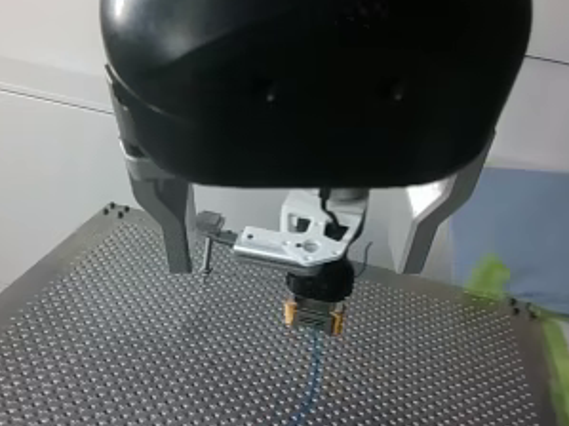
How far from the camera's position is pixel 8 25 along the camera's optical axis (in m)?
1.76

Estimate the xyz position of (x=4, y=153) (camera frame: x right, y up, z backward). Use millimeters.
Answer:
(-831, 179, -1686)

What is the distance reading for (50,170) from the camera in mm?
1680

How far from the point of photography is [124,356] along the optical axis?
2.452 ft

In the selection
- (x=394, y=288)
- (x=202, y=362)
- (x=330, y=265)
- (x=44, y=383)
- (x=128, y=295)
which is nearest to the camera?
(x=330, y=265)

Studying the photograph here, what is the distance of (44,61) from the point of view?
1785 mm

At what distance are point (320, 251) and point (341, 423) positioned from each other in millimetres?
302

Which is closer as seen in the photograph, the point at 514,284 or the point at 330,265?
the point at 330,265

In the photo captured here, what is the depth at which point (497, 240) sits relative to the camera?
1206 millimetres

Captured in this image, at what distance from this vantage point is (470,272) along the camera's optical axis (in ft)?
3.60

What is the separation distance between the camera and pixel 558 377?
881mm

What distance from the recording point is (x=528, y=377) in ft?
2.84

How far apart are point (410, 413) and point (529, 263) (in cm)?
53.0

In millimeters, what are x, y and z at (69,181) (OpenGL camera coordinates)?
(-635, 93, -1681)

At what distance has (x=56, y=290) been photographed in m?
0.85

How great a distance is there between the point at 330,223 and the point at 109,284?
479 mm

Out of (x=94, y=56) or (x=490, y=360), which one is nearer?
(x=490, y=360)

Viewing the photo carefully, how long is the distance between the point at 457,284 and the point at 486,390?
28.5cm

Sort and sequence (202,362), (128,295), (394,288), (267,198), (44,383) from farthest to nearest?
(267,198) > (394,288) > (128,295) > (202,362) > (44,383)

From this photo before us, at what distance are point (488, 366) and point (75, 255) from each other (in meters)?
0.67

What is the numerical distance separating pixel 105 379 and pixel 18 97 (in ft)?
3.83

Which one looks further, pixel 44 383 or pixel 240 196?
pixel 240 196

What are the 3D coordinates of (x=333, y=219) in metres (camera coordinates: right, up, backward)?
(0.045, -0.006, -0.536)
